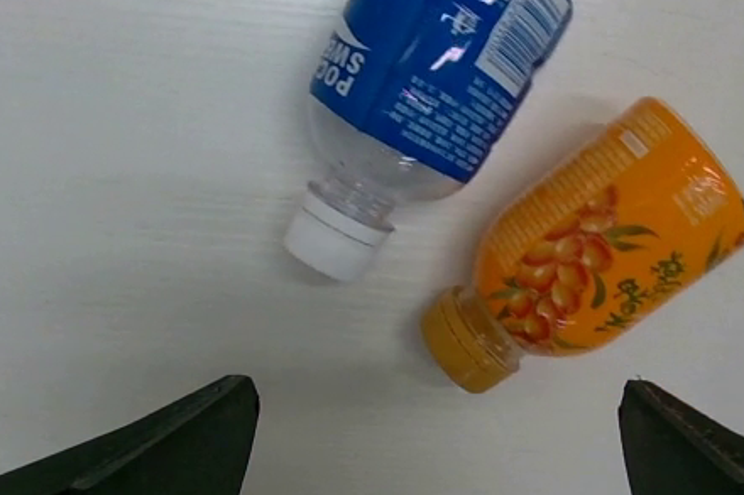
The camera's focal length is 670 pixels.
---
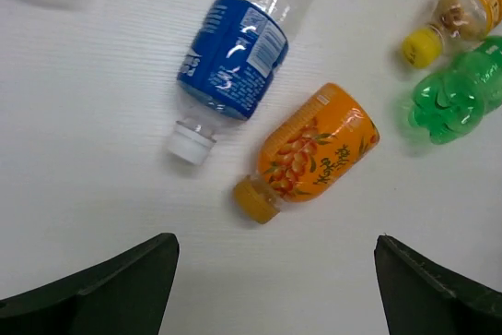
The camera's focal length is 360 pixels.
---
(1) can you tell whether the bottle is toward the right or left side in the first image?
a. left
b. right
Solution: b
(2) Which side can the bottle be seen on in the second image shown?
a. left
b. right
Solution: b
